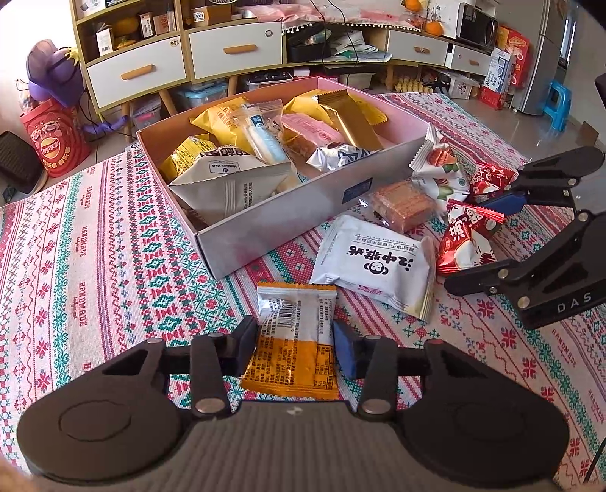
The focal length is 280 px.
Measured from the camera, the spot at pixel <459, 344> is six inches away.
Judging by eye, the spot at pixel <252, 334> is five inches from the camera.
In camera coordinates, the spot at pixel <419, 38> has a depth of forty inches.
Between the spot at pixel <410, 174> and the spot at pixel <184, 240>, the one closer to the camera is the spot at pixel <184, 240>.
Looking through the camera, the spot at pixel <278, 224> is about seven inches away.
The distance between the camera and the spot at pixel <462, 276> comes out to six inches.
